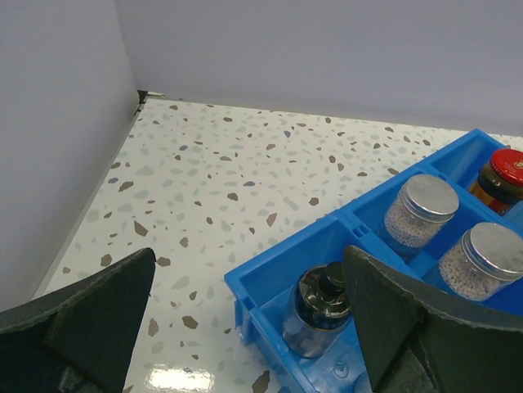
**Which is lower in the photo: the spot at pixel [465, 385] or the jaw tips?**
The spot at pixel [465, 385].

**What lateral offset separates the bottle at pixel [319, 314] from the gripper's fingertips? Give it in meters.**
right by 0.055

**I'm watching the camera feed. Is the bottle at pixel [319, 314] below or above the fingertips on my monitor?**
Below.

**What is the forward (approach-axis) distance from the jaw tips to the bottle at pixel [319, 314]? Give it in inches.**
1.2

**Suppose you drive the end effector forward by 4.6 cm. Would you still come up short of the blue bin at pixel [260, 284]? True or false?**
True.

